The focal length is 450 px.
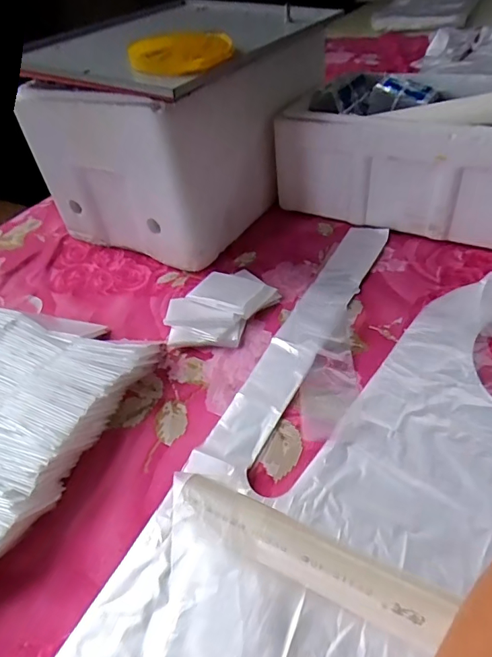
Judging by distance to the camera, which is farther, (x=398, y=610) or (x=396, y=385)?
(x=396, y=385)

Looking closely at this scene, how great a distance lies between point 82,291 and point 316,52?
0.483m

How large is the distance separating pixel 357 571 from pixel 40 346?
0.394 metres

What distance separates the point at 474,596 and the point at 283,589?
0.511 feet

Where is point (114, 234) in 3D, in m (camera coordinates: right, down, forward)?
(-0.198, -0.142, 0.680)

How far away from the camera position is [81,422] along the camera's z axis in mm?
429

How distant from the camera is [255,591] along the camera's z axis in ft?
1.110

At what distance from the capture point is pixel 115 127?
53.2cm

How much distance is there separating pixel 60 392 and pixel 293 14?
658mm

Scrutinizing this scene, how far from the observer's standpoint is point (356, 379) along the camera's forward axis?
18.90 inches

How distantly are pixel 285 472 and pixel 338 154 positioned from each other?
17.33 inches

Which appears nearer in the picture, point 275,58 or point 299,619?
point 299,619

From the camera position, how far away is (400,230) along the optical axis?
2.188 feet

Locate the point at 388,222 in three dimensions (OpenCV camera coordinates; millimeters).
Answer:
(210, -156, 662)

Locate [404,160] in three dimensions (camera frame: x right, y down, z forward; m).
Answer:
(0.208, -0.220, 0.591)

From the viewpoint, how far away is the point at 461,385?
0.456 metres

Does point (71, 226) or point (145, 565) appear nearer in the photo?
point (145, 565)

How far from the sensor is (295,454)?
423 millimetres

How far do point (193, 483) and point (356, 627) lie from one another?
0.157 meters

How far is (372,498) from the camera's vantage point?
0.385 metres

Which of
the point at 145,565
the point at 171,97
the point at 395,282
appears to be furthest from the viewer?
the point at 395,282

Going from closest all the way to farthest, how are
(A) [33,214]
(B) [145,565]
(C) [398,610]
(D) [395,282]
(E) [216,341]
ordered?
(C) [398,610] → (B) [145,565] → (E) [216,341] → (D) [395,282] → (A) [33,214]

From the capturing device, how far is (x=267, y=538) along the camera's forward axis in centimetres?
33.6
